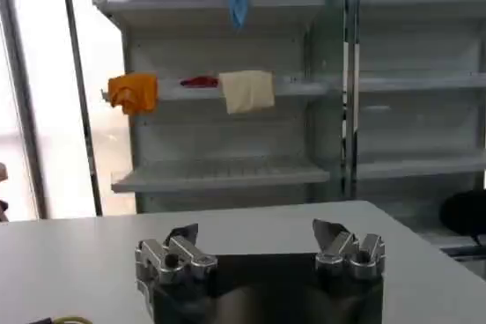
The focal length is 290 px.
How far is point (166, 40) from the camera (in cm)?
148.0
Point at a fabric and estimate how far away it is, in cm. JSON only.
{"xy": [133, 88], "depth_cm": 111.2}
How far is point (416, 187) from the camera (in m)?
1.61
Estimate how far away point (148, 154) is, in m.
1.54
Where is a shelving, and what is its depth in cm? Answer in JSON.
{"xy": [168, 175], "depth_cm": 128.3}
